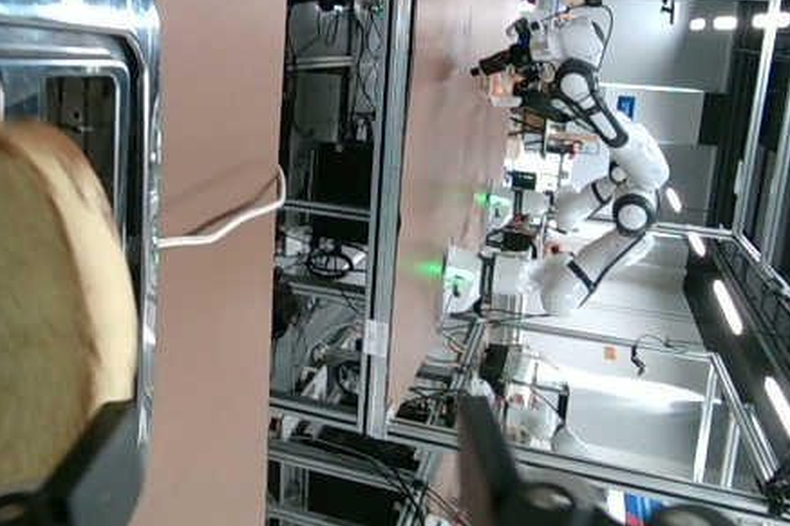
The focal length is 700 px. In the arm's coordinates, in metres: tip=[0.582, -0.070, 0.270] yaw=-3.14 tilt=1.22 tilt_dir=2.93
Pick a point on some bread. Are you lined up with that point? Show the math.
Bread: pixel (6, 290)
Going straight down, the gripper lands at: (119, 380)
Gap right in the image ≈ -0.009 m
Gap up in the image ≈ 0.027 m
Image right, in the arm's axes = (cos(yaw), sin(yaw)) = (cos(-3.14), sin(-3.14)) = (-1.000, -0.002)
Image up, in the arm's axes = (-sin(yaw), cos(yaw)) = (0.002, -1.000)
Move = gap right × image right + gap up × image up = -0.009 × (-1.000, -0.002) + 0.027 × (0.002, -1.000) = (0.009, -0.027) m
Target = tip + move = (0.582, -0.070) + (0.009, -0.027) = (0.591, -0.097) m
Distance to move = √(0.009² + (-0.027)²) = 0.028 m
Lined up (within 0.02 m)? 0.028 ≥ 0.02, so no
